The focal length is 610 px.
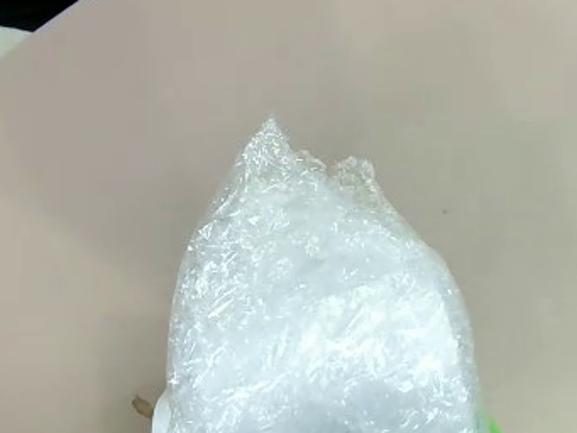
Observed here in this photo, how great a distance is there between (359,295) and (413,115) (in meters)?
0.263

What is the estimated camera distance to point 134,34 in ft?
1.164

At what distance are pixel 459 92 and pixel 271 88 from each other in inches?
4.24

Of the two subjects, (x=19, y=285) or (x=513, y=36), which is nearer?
(x=513, y=36)

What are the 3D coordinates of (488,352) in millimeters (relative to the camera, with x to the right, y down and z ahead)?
(118, 80, 342)

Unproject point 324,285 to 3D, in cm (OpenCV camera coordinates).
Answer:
(0.6, 1.1, 9.5)

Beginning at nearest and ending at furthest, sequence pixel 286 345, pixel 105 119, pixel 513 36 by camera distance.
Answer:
pixel 286 345 → pixel 513 36 → pixel 105 119

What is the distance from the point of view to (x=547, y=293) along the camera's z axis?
1.107 ft

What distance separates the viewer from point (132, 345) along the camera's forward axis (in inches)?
14.27

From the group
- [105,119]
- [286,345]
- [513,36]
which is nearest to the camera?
[286,345]

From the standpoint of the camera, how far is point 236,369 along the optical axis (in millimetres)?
94

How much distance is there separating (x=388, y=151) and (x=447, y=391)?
0.258 m

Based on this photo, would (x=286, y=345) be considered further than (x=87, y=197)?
No

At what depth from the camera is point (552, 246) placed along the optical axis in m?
0.336

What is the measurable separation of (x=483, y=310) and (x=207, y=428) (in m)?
0.278

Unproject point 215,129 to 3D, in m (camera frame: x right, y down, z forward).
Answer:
(-0.042, -0.051, 0.352)

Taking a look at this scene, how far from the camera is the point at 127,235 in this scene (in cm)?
36.0

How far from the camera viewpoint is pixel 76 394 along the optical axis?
36.8 cm

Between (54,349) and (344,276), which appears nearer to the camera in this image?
(344,276)

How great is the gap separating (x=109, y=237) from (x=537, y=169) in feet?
0.843

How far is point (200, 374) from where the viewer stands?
9.6 centimetres

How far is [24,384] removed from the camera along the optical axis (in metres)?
0.371

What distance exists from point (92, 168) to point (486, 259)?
0.789ft
